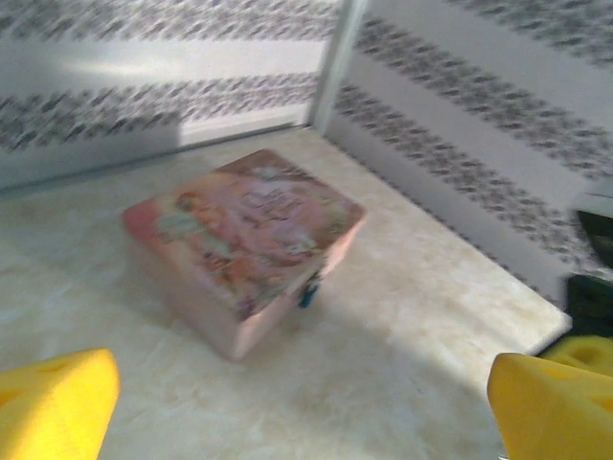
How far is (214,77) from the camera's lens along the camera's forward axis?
62.3 cm

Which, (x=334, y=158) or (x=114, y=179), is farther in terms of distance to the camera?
(x=334, y=158)

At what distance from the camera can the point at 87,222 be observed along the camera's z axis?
1.530 ft

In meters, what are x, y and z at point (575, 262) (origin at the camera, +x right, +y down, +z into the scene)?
(0.458, 0.048, 0.621)

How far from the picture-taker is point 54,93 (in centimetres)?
46.5

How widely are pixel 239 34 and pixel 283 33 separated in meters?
0.10

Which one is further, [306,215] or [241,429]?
[306,215]

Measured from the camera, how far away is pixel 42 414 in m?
0.07

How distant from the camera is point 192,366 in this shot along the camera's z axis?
1.217ft

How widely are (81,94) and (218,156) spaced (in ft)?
0.73

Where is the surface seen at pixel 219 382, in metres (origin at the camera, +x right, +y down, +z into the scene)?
(-0.078, 0.146, 0.366)

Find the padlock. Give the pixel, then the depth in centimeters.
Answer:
(309, 291), 43.8 centimeters

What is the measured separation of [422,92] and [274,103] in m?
0.29

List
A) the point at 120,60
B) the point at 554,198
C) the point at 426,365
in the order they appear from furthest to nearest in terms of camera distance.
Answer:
the point at 554,198 → the point at 120,60 → the point at 426,365

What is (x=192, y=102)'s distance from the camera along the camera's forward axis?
2.042ft

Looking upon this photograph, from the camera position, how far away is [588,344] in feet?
0.56

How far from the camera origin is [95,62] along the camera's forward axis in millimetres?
478

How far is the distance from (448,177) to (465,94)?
5.99 inches
